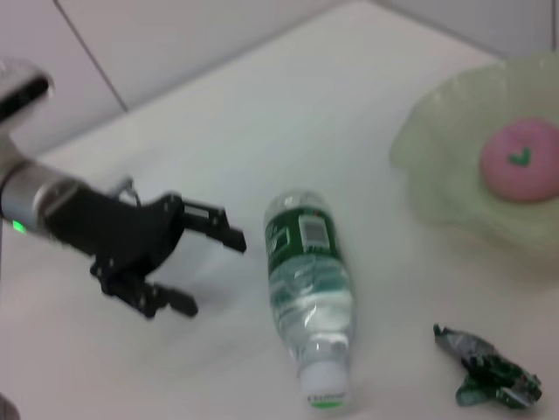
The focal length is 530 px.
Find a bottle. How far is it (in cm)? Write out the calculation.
Position in the image: (310, 293)
Edge pixels: (270, 302), (354, 296)
Size in pixels = sqrt((354 - 270)**2 + (302 - 296)**2) = 84 px
Actual size ~ 5.9 cm
Distance = focal length * actual size / size in pixels = 530 * 5.9 / 84 = 37.2 cm
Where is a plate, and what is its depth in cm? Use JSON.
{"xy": [437, 167], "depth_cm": 44.2}
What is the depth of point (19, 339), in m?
0.499
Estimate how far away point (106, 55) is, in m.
0.738
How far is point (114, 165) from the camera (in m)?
0.680
